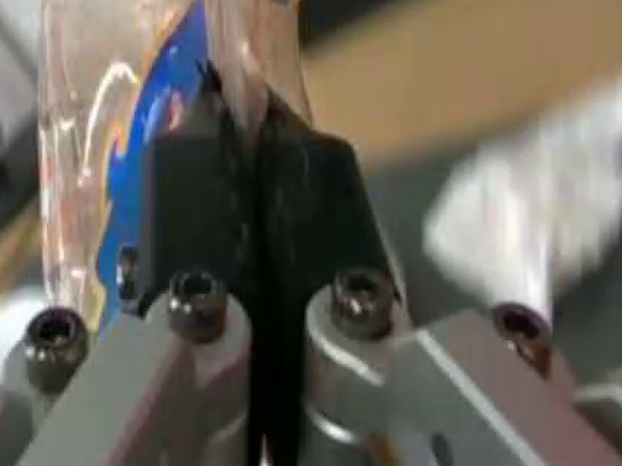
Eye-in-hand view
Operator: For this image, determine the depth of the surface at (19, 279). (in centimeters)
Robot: It's 73.2 centimeters away.
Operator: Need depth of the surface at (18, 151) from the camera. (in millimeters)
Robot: Roughly 879 millimeters from the viewpoint.
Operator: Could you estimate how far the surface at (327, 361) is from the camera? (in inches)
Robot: The surface at (327, 361) sits about 3.7 inches away.
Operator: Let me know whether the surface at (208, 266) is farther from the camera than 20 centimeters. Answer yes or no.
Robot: No.
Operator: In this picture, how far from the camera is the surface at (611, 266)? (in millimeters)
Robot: The depth is 373 millimeters.
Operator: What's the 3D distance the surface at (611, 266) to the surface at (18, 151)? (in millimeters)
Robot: About 732 millimeters apart.
